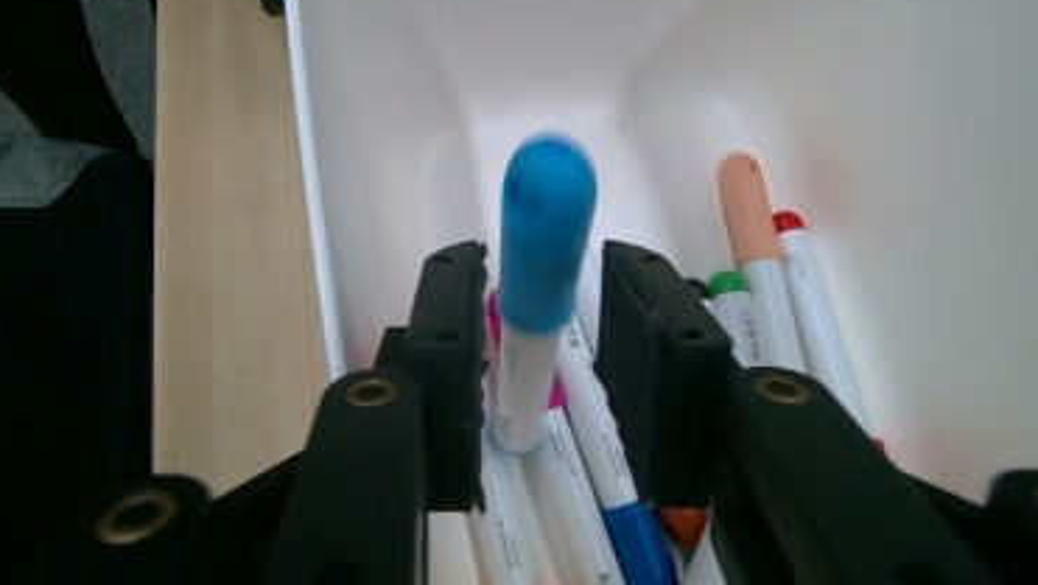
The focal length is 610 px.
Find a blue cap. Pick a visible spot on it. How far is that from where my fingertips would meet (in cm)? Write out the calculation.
Where the fingertips would meet: at (539, 295), depth ~ 11.2 cm
Blue cap: at (630, 522), depth ~ 19.3 cm
Ahead = object depth - fingertip depth = 19.3 - 11.2 = 8.1 cm
Right of the fingertips ~ 3.6 cm
Down from the fingertips ~ 7.8 cm
Total distance = sqrt(ahead**2 + right**2 + down**2) = sqrt(8.1**2 + 3.6**2 + 7.8**2) = 11.8 cm
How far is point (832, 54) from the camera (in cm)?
21.3
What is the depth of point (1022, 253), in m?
0.167
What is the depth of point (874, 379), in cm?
22.2
